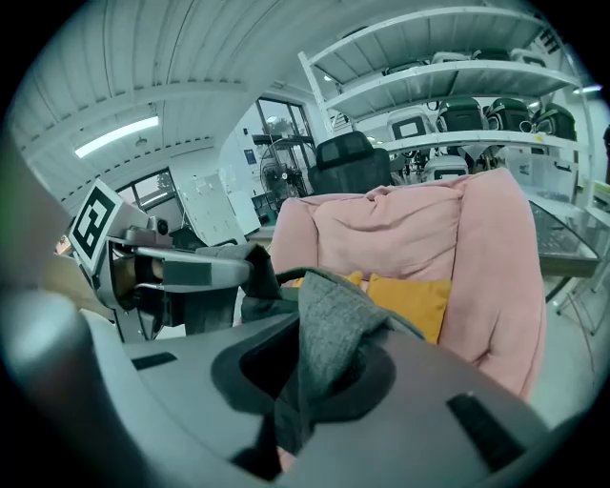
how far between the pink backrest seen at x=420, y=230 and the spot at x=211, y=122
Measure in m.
roughly 3.908 m
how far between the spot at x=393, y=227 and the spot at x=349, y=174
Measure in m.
roughly 0.681 m
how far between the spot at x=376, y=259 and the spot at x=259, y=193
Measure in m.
roughly 4.297 m
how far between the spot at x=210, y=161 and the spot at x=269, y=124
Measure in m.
roughly 2.664 m
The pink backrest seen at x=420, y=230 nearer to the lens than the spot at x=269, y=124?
yes
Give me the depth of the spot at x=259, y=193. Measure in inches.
roughly 158.5 in
